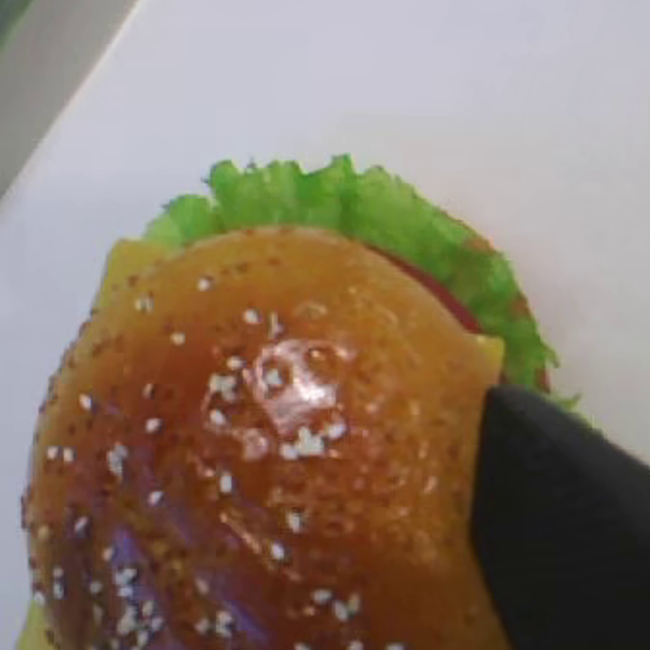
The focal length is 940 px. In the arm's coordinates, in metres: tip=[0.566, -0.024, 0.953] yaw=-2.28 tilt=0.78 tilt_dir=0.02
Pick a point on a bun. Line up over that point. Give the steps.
Bun: pixel (270, 515)
Spot straight below the gripper: (242, 492)
Error right in the image ≈ 0.003 m
Error up in the image ≈ -0.002 m
Image right, in the arm's axes = (cos(yaw), sin(yaw)) = (cos(-2.28), sin(-2.28)) = (-0.651, -0.759)
Image up, in the arm's axes = (-sin(yaw), cos(yaw)) = (0.759, -0.651)
Move = error right × image right + error up × image up = 0.003 × (-0.651, -0.759) + (-0.002) × (0.759, -0.651) = (-0.003, -0.001) m
Goal = tip + move = (0.566, -0.024) + (-0.003, -0.001) = (0.563, -0.025) m
Distance to move = √((-0.003)² + (-0.001)²) = 0.003 m
Already lined up (within 0.02 m)? 0.003 < 0.02, so yes
